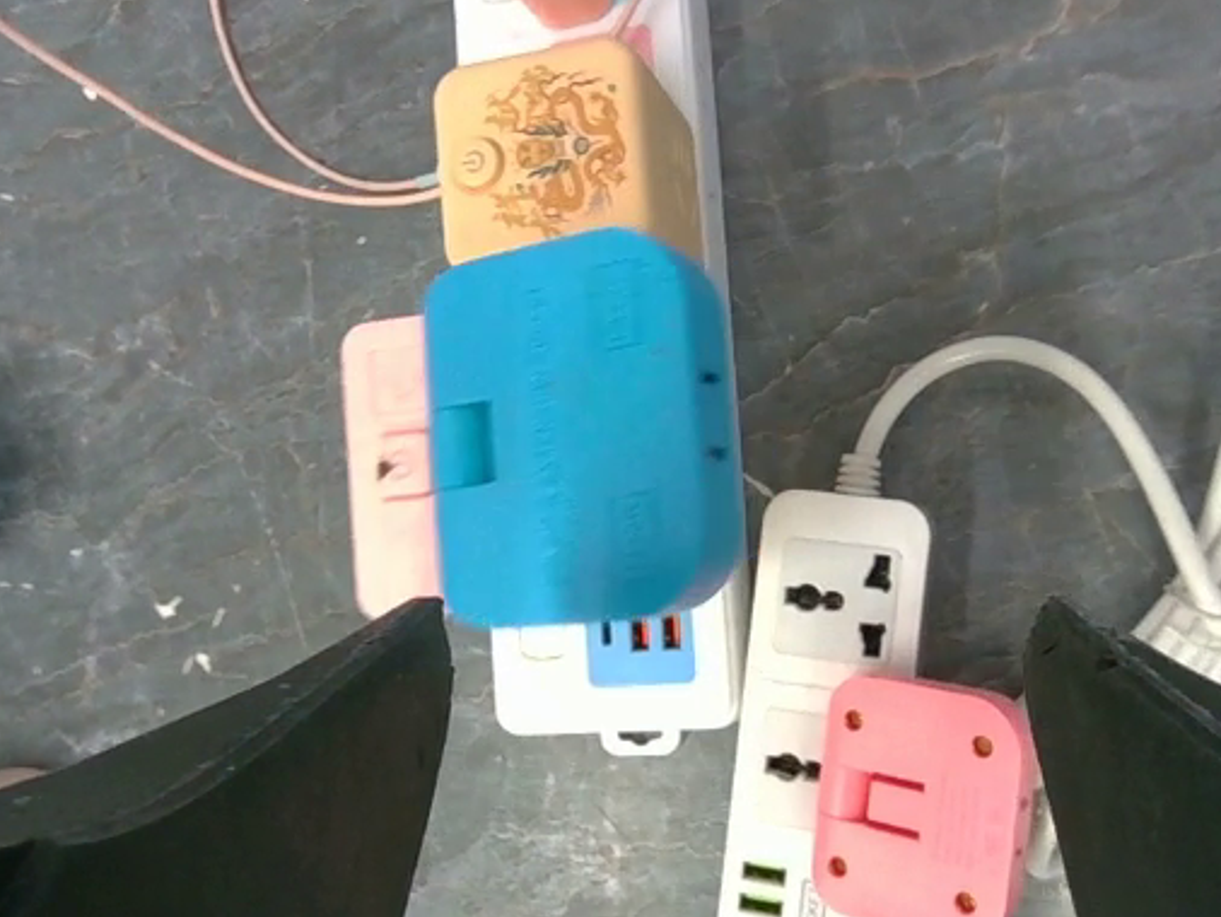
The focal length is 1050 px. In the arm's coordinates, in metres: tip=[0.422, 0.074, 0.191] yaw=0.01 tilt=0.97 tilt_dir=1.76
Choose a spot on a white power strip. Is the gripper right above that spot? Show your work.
White power strip: pixel (840, 544)
Spot straight below the gripper: (872, 590)
Offset right in the picture ≈ -0.009 m
Offset up in the picture ≈ 0.013 m
Picture right, in the arm's axes = (cos(yaw), sin(yaw)) = (cos(0.01), sin(0.01)) = (1.000, 0.010)
Picture up, in the arm's axes = (-sin(yaw), cos(yaw)) = (-0.010, 1.000)
Move = offset right * picture right + offset up * picture up = -0.009 * (1.000, 0.010) + 0.013 * (-0.010, 1.000) = (-0.009, 0.013) m
Target = tip + move = (0.422, 0.074) + (-0.009, 0.013) = (0.413, 0.087) m
Distance to move = sqrt((-0.009)^2 + 0.013^2) = 0.016 m
Lined up (within 0.02 m)? 0.016 < 0.02, so yes
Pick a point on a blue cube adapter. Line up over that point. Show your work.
Blue cube adapter: pixel (577, 351)
Spot straight below the gripper: (872, 590)
Offset right in the picture ≈ -0.032 m
Offset up in the picture ≈ 0.043 m
Picture right, in the arm's axes = (cos(yaw), sin(yaw)) = (cos(0.01), sin(0.01)) = (1.000, 0.010)
Picture up, in the arm's axes = (-sin(yaw), cos(yaw)) = (-0.010, 1.000)
Move = offset right * picture right + offset up * picture up = -0.032 * (1.000, 0.010) + 0.043 * (-0.010, 1.000) = (-0.032, 0.043) m
Target = tip + move = (0.422, 0.074) + (-0.032, 0.043) = (0.390, 0.117) m
Distance to move = sqrt((-0.032)^2 + 0.043^2) = 0.054 m
Lined up already (within 0.02 m)? 0.054 >= 0.02, so no
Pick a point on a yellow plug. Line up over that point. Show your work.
Yellow plug: pixel (558, 121)
Spot straight below the gripper: (872, 590)
Offset right in the picture ≈ -0.070 m
Offset up in the picture ≈ 0.118 m
Picture right, in the arm's axes = (cos(yaw), sin(yaw)) = (cos(0.01), sin(0.01)) = (1.000, 0.010)
Picture up, in the arm's axes = (-sin(yaw), cos(yaw)) = (-0.010, 1.000)
Move = offset right * picture right + offset up * picture up = -0.070 * (1.000, 0.010) + 0.118 * (-0.010, 1.000) = (-0.071, 0.117) m
Target = tip + move = (0.422, 0.074) + (-0.071, 0.117) = (0.351, 0.191) m
Distance to move = sqrt((-0.071)^2 + 0.117^2) = 0.137 m
Lined up already (within 0.02 m)? 0.137 >= 0.02, so no
